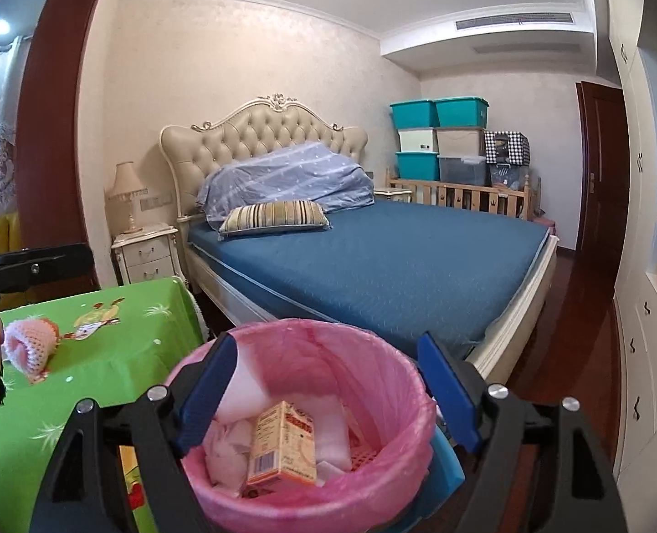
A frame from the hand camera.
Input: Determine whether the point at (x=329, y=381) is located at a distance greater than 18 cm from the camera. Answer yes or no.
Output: Yes
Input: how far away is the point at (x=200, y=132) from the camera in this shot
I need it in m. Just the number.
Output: 1.824
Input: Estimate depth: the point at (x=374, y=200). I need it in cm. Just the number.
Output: 248.4
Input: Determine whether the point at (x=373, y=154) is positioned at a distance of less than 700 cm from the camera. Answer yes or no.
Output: Yes
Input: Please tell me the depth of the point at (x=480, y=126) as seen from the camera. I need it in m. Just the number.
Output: 2.390
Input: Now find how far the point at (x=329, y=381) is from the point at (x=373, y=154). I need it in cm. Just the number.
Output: 317.2
